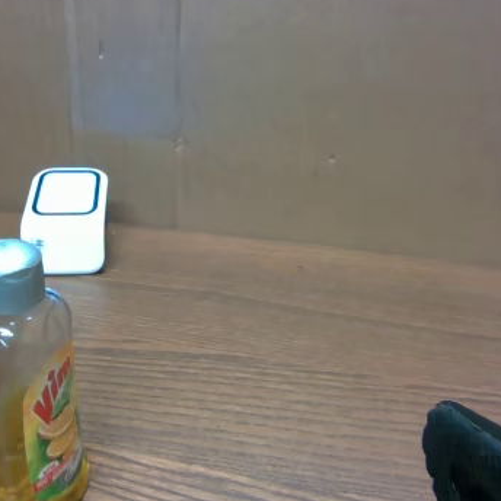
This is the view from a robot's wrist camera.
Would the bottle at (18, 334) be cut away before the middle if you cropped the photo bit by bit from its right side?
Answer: no
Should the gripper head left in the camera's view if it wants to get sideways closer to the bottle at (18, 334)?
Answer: yes
